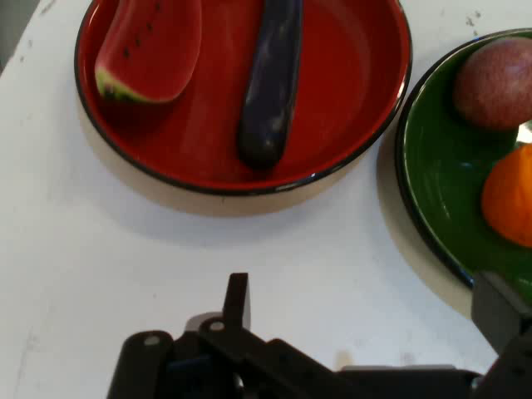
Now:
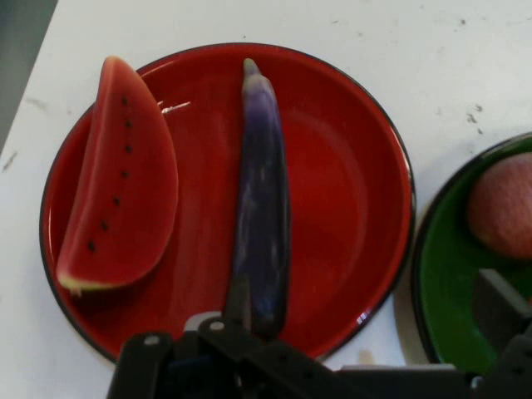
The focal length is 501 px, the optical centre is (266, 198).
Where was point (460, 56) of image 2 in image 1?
out of view
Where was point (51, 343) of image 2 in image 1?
[73, 157]
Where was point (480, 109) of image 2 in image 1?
[478, 15]
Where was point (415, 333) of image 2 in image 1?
[393, 184]
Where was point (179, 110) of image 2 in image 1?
out of view
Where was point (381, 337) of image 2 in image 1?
[363, 183]
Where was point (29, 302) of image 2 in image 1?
[56, 122]
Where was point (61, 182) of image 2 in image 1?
[98, 18]
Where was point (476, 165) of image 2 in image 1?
[468, 48]
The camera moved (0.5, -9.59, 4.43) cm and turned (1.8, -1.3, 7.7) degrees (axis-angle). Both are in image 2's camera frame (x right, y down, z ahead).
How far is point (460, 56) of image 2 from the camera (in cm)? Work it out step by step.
In image 1: out of view, so can't triangulate
Estimated depth: about 39.9 cm
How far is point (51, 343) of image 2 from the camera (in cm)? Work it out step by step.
In image 1: (73, 157)
Lens distortion: small
Without the rotation = (73, 157) rotated by (-1.8, 1.3, -7.7) degrees = (83, 198)
Parallax in y = 198 - 343 = -145 px
Pixels from centre = 198 - 198 = 0 px
Depth = (focal length * move down - pixels from centre * move ahead) / parallax = (501 * (-9.59) - 0 * 4.43) / (-145) = (-4804.59 - 0) / (-145) = -4804.59 / (-145) = 33.1 cm
